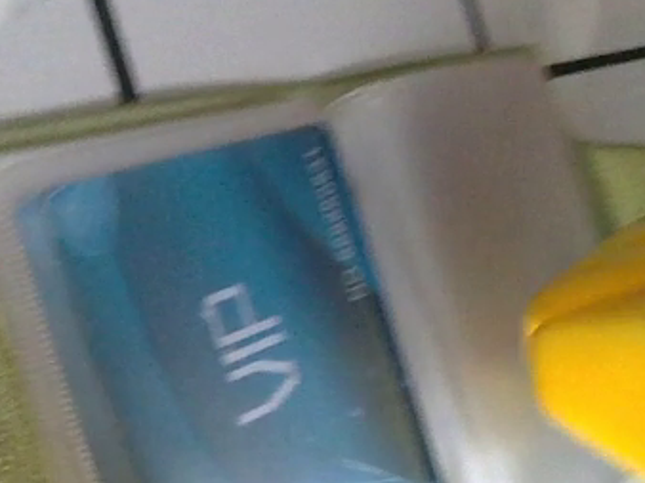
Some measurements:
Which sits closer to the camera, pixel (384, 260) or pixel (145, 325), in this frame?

pixel (145, 325)

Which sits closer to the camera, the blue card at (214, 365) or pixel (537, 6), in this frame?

the blue card at (214, 365)

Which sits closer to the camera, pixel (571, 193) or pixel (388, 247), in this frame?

pixel (388, 247)

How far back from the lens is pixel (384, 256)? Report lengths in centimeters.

approx. 13.5 centimetres

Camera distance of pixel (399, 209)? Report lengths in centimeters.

approx. 14.2 centimetres

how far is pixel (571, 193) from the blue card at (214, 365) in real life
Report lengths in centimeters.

approx. 10.7 centimetres

